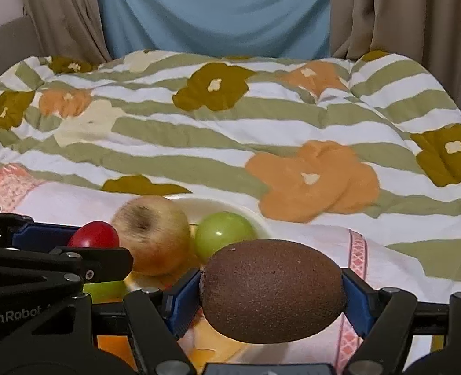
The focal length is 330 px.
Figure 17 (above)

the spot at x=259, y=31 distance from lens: 136.2cm
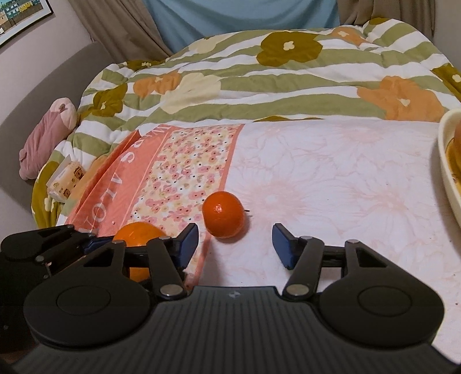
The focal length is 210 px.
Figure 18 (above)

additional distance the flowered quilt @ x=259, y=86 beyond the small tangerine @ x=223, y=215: 46.4cm
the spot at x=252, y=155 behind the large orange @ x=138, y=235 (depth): 8.5cm
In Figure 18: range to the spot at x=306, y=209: 17.1cm
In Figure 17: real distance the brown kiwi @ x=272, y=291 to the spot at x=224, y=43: 150.3cm
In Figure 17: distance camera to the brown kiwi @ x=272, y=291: 11.2cm
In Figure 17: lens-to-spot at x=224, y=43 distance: 143.5cm
